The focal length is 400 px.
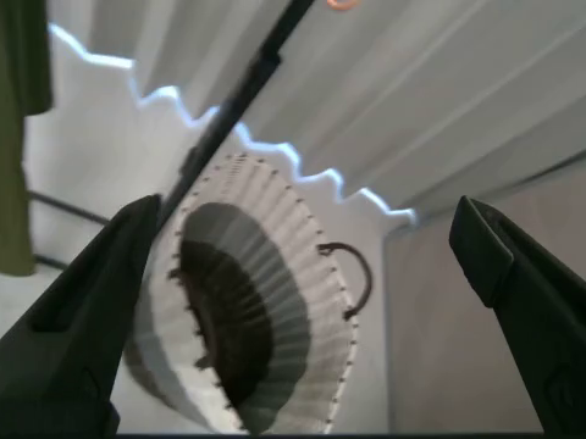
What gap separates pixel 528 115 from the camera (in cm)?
116.8

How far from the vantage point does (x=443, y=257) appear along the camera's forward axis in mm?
1332

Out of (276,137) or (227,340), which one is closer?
(227,340)

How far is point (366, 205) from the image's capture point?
159.8 cm

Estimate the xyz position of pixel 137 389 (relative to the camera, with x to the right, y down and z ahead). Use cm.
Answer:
(-35.5, 38.9, 88.3)

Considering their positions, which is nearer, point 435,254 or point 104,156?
point 104,156

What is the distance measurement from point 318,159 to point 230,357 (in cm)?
76.1

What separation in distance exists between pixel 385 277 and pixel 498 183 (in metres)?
0.527

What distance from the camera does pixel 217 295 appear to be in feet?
3.380

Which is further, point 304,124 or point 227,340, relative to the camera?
point 304,124

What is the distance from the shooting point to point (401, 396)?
123.2 centimetres

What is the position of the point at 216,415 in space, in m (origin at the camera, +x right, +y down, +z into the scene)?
(-0.115, 0.294, 0.587)

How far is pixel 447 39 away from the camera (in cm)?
99.2

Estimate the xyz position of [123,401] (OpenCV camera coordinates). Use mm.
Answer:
(-378, 408, 862)

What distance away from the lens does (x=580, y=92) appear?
1.100 meters

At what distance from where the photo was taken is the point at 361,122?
126.0 centimetres

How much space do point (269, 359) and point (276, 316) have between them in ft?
0.324

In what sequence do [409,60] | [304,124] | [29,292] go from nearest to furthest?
[29,292] < [409,60] < [304,124]

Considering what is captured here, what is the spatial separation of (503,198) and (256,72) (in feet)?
3.512

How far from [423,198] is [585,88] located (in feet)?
2.011

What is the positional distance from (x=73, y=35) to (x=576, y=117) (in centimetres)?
149.5

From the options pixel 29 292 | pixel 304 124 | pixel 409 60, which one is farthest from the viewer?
pixel 304 124

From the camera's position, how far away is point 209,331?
0.990 metres
